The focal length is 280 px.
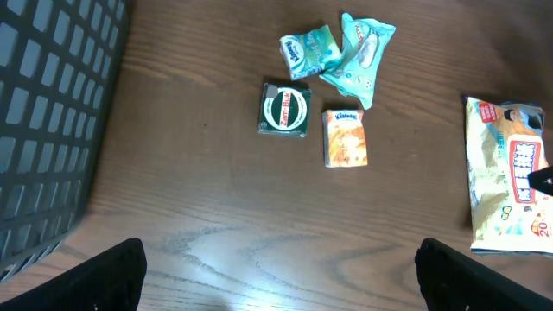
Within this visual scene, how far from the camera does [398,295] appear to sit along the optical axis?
0.38 m

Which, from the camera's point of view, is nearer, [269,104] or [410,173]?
[269,104]

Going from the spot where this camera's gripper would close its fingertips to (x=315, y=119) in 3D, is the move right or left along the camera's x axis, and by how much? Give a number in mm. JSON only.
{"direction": "right", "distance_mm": 52}

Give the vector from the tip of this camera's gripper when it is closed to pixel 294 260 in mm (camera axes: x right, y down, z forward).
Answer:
(21, 105, 278)

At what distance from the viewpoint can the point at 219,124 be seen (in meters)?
0.38

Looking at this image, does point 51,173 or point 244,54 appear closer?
point 51,173

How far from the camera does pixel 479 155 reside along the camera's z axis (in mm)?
383

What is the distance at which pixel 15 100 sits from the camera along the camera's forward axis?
0.20m

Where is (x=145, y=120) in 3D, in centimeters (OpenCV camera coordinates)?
(-17.6, -4.7, 36.8)

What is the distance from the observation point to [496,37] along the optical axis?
1.391 feet

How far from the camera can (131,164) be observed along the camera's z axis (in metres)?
0.36

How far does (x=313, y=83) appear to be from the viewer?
1.285 feet

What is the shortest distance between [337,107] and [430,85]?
0.479 feet

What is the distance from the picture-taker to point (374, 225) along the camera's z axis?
386mm

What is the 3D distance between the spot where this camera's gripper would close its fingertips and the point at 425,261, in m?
0.05

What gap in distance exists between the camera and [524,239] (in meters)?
0.37

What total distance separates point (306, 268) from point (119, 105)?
32.7 centimetres

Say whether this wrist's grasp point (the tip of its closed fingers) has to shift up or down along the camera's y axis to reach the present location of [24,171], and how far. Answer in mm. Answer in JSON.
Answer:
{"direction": "up", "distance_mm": 22}

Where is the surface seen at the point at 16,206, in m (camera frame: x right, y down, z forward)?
(-0.206, 0.039, 0.218)

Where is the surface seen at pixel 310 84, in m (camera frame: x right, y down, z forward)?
(0.044, -0.100, 0.391)

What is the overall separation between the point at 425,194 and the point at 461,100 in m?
0.15

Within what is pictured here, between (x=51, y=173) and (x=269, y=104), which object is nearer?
(x=51, y=173)

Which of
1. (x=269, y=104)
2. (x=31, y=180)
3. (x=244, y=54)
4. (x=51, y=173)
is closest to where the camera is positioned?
(x=31, y=180)

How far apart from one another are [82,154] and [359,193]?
34.0 centimetres

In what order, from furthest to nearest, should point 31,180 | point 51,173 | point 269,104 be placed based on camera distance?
point 269,104 > point 51,173 > point 31,180

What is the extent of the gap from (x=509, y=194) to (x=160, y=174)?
46.5 centimetres
